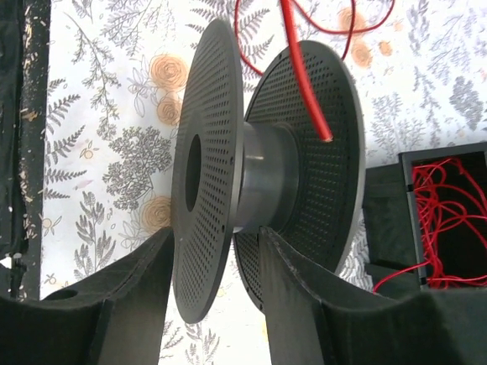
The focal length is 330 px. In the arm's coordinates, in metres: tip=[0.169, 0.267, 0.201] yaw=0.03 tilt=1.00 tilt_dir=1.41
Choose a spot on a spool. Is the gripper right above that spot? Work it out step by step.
Spool: at (258, 170)
Going straight down, the gripper lands at: (213, 233)
Error right in the picture ≈ 0.040 m
Error up in the picture ≈ 0.039 m
Picture right, in the arm's axes = (cos(yaw), sin(yaw)) = (cos(0.03), sin(0.03)) = (1.000, 0.030)
Picture up, in the arm's axes = (-sin(yaw), cos(yaw)) = (-0.030, 1.000)
Move = error right × picture right + error up × picture up = 0.040 × (1.000, 0.030) + 0.039 × (-0.030, 1.000) = (0.039, 0.040) m
New position = tip + move = (0.169, 0.267) + (0.039, 0.040) = (0.208, 0.307) m
Distance to move = √(0.039² + 0.040²) = 0.056 m
Lined up (within 0.02 m)? 0.056 ≥ 0.02, so no
